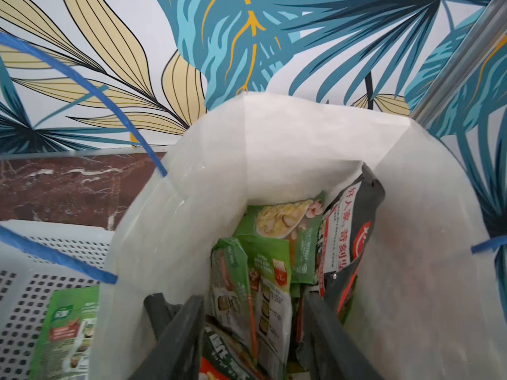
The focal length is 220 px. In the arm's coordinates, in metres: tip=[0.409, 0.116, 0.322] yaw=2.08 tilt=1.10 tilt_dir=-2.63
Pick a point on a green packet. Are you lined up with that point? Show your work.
Green packet: pixel (62, 350)
Going straight down, the gripper lands at: (254, 337)
Error right in the picture ≈ -0.270 m
Error up in the picture ≈ -0.013 m
Picture right, in the arm's axes = (cos(yaw), sin(yaw)) = (cos(2.08), sin(2.08)) = (-0.487, 0.873)
Picture up, in the arm's axes = (-sin(yaw), cos(yaw)) = (-0.873, -0.487)
Move = error right · picture right + error up · picture up = -0.270 · (-0.487, 0.873) + (-0.013) · (-0.873, -0.487) = (0.143, -0.229) m
Target = tip + move = (0.409, 0.116) + (0.143, -0.229) = (0.552, -0.113) m
Length of the move = √(0.143² + (-0.229)²) = 0.270 m
Lined up (within 0.02 m)? 0.270 ≥ 0.02, so no
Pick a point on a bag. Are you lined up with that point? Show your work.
Bag: pixel (270, 149)
Going straight down, the gripper lands at: (254, 337)
Error right in the picture ≈ 0.018 m
Error up in the picture ≈ 0.174 m
Picture right, in the arm's axes = (cos(yaw), sin(yaw)) = (cos(2.08), sin(2.08)) = (-0.487, 0.873)
Picture up, in the arm's axes = (-sin(yaw), cos(yaw)) = (-0.873, -0.487)
Move = error right · picture right + error up · picture up = 0.018 · (-0.487, 0.873) + 0.174 · (-0.873, -0.487) = (-0.161, -0.069) m
Target = tip + move = (0.409, 0.116) + (-0.161, -0.069) = (0.248, 0.047) m
Length of the move = √((-0.161)² + (-0.069)²) = 0.175 m
Lined up (within 0.02 m)? 0.175 ≥ 0.02, so no
